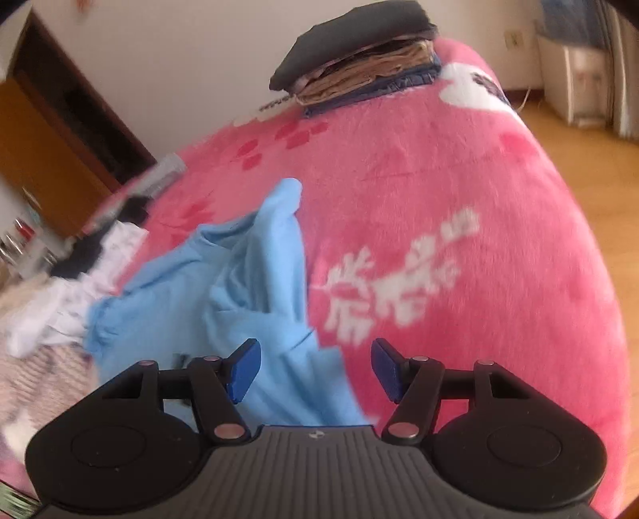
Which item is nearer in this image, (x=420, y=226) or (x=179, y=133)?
(x=420, y=226)

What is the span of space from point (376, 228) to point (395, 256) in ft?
0.119

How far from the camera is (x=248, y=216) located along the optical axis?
31.8cm

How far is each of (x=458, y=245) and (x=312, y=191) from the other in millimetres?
173

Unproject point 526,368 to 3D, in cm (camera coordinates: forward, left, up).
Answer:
(12.9, -11.5, -5.2)

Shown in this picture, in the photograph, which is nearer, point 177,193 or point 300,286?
point 300,286

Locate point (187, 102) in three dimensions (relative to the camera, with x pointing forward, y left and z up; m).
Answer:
(1.327, 0.716, 0.945)

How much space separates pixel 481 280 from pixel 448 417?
9.1 centimetres

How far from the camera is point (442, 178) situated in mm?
234

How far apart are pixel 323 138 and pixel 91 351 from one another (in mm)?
438

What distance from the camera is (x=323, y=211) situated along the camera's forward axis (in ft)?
0.926

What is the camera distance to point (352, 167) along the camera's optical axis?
304 millimetres

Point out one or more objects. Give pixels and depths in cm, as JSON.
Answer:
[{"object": "shirt", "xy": [248, 279], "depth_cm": 24.6}]

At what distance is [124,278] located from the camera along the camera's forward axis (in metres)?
0.425

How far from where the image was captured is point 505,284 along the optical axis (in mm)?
160

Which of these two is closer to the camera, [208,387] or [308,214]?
[208,387]

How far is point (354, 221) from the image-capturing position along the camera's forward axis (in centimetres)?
25.4

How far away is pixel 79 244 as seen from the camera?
0.461 metres
